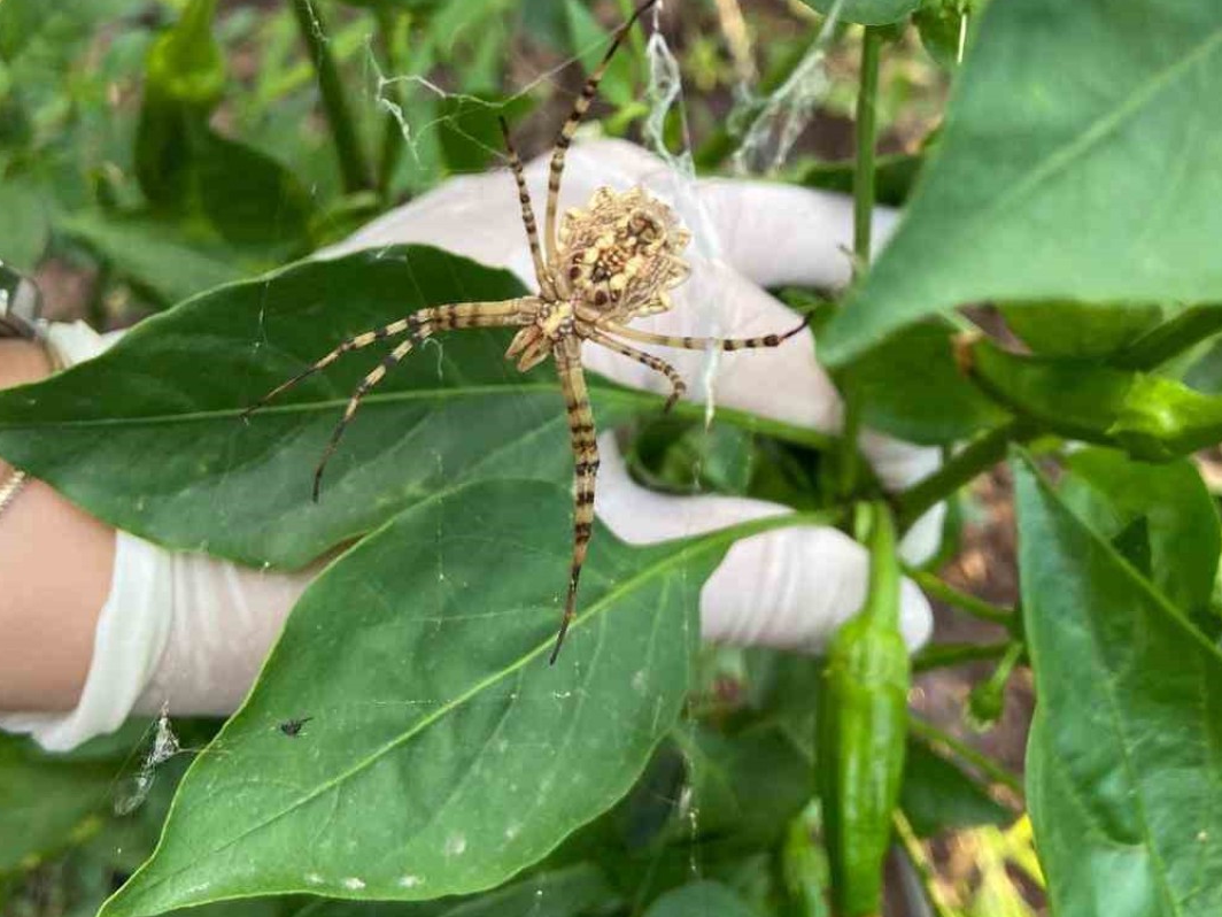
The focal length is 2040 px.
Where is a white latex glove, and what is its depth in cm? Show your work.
Location: (729, 283)
Edge pixels: (8, 722), (894, 220)
Size in the image = √((894 - 8)² + (722 - 220)²) = 1018 px
True size ≈ 17.3 cm
Depth = focal length · true size / size in the image = 2040 · 17.3 / 1018 = 34.7 cm
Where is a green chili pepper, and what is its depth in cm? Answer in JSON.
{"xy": [863, 730], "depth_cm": 27.8}
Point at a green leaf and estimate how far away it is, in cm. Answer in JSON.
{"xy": [264, 459], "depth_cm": 26.1}
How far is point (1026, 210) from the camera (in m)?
0.15
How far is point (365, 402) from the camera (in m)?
0.27
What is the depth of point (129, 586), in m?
0.31
